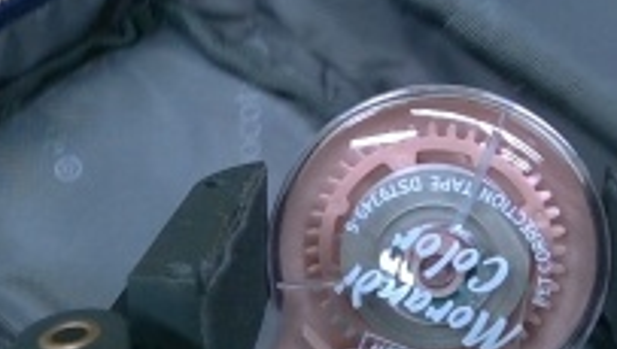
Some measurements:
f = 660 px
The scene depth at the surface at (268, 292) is 95 mm.
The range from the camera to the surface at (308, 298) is 92 mm.
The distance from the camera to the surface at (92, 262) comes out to 164 mm.
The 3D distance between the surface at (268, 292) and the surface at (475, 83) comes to 77 mm.
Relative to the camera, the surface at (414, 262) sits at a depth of 88 mm.
